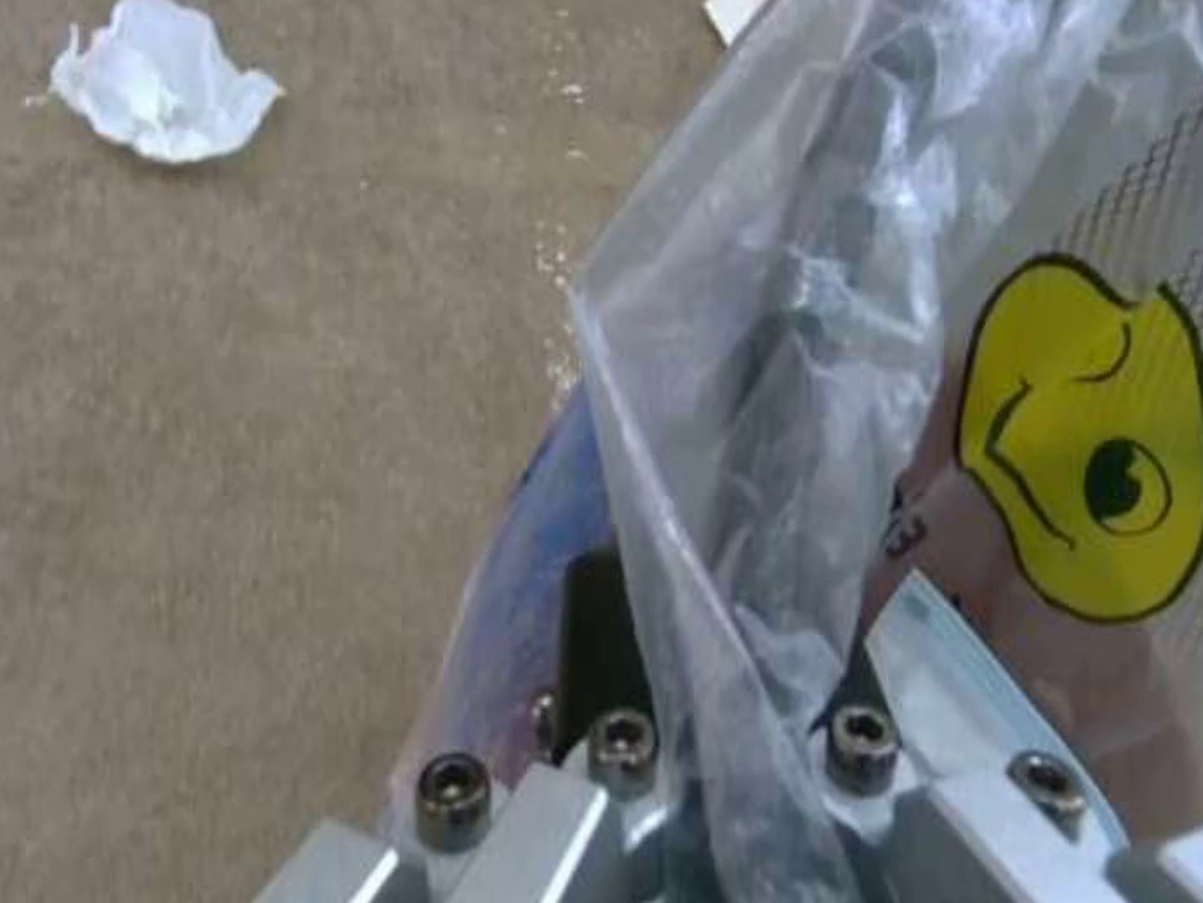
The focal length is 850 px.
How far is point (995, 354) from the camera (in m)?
0.191
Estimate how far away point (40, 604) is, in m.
0.384
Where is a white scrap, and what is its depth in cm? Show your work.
Position in the image: (155, 87)
Edges: (109, 139), (213, 25)
Size in the image = sqrt((213 - 109)^2 + (139 - 25)^2) = 154 px
Actual size: about 8.5 cm
Depth = focal length * actual size / size in the image = 850 * 8.5 / 154 = 46.9 cm
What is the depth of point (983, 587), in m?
0.225
